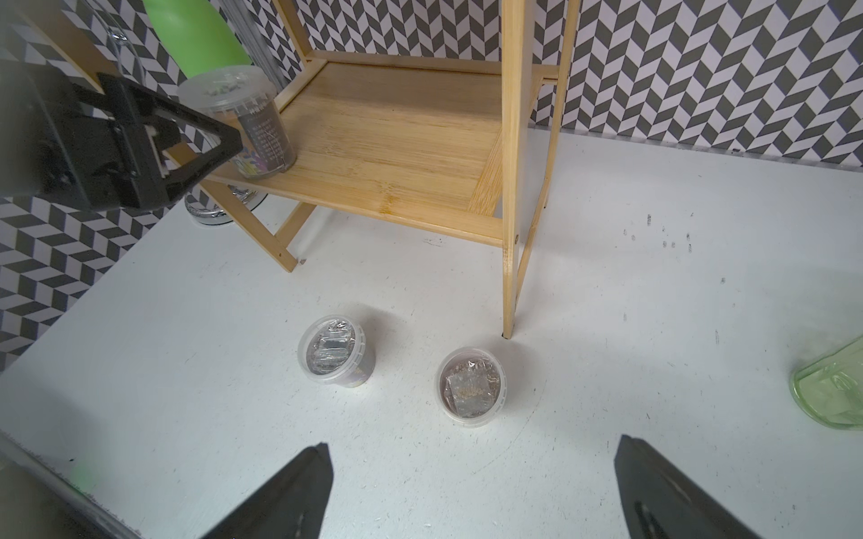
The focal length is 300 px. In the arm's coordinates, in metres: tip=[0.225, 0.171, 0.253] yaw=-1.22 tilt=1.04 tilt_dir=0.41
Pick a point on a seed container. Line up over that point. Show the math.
Seed container: pixel (243, 116)
Spot straight below the gripper: (479, 479)
Offset right in the picture ≈ -0.180 m
Offset up in the picture ≈ 0.230 m
Picture right, in the arm's axes = (cos(yaw), sin(yaw)) = (cos(-1.22), sin(-1.22)) = (0.344, -0.939)
Picture up, in the arm's axes = (-sin(yaw), cos(yaw)) = (0.939, 0.344)
Move = offset right × picture right + offset up × picture up = -0.180 × (0.344, -0.939) + 0.230 × (0.939, 0.344) = (0.154, 0.248) m
New position = tip + move = (0.225, 0.171) + (0.154, 0.248) = (0.379, 0.419) m
Length of the move = √(0.154² + 0.248²) = 0.292 m
Lined up before the move (within 0.02 m)? 0.292 ≥ 0.02, so no
